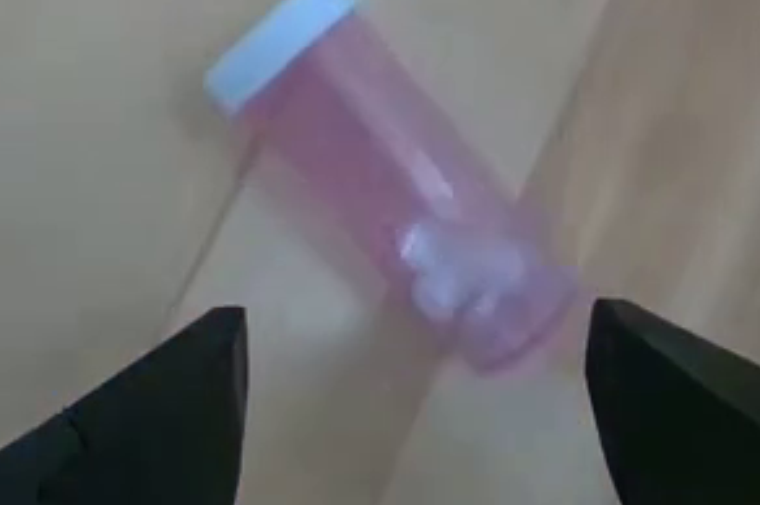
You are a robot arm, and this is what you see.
### Measure longest side of the pink bottle. Report lengths in cm. A rough figure will do. Spell it out.
seven centimetres

### Estimate the pink bottle's real width, not how big it looks in the image. Report lengths in cm. A rough figure will do. Spell it out.
three centimetres

### Camera distance of the pink bottle? Report lengths in cm. A rough figure will do. Spell it out.
thirteen centimetres

### Report the depth value at the white cap. Report lengths in cm. A rough figure will do. Spell it out.
thirteen centimetres

